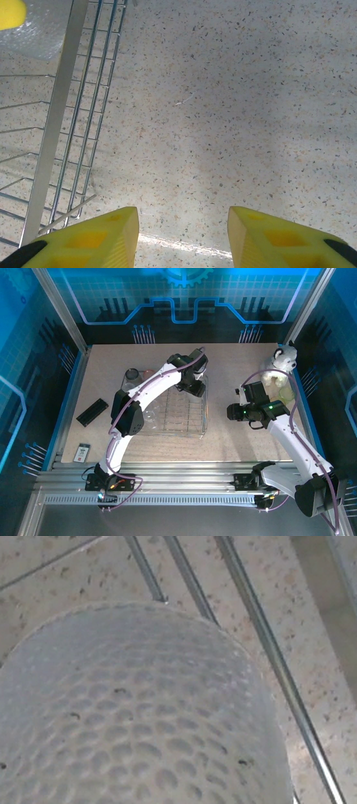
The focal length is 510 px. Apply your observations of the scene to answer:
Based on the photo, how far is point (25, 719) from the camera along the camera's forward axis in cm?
7.6

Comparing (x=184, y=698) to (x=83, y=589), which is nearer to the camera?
(x=184, y=698)

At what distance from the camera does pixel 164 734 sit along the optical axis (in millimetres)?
74

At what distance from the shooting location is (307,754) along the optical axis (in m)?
0.235

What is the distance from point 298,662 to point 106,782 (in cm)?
17.1

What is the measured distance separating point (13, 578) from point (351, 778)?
0.173 meters

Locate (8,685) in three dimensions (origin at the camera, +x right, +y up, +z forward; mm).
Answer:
(-30, -3, 85)

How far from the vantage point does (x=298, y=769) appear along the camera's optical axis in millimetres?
236

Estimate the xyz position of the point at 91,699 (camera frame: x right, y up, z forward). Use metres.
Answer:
(-0.014, -0.005, 0.077)

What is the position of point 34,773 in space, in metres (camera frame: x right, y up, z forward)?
(-0.020, -0.015, 0.068)

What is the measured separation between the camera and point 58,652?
0.286ft

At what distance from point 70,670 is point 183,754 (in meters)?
0.024

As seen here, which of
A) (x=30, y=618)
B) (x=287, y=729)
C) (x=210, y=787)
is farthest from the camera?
(x=287, y=729)

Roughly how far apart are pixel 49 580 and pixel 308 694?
12.1 cm

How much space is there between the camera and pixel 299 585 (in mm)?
220

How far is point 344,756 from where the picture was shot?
0.787ft

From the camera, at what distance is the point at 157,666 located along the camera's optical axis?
84mm

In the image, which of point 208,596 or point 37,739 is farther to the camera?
point 208,596

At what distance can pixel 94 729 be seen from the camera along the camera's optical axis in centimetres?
7.3

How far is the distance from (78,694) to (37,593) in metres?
0.128

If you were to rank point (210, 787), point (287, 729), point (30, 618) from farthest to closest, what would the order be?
point (287, 729), point (30, 618), point (210, 787)

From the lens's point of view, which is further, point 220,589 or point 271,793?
point 220,589

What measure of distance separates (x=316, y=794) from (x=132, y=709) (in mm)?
184
